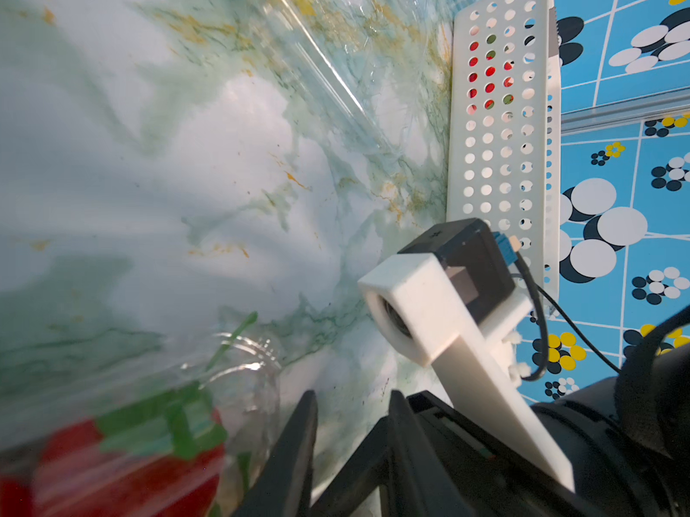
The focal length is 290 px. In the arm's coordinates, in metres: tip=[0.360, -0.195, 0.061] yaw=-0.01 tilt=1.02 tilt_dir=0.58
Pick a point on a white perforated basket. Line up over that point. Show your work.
White perforated basket: at (503, 155)
Going straight down, the gripper lands at: (259, 372)
Error right in the image ≈ 0.203 m
Error up in the image ≈ 0.125 m
Image right, in the arm's axes = (cos(yaw), sin(yaw)) = (cos(-0.01), sin(-0.01)) = (1.000, -0.010)
Image up, in the arm's axes = (-sin(yaw), cos(yaw)) = (0.010, 1.000)
Move = error right * image right + error up * image up = 0.203 * (1.000, -0.010) + 0.125 * (0.010, 1.000) = (0.204, 0.123) m
Target = tip + move = (0.360, -0.195) + (0.204, 0.123) = (0.564, -0.072) m
Length of the move = sqrt(0.204^2 + 0.123^2) = 0.238 m
Lined up to begin with (within 0.02 m)? 0.238 >= 0.02, so no
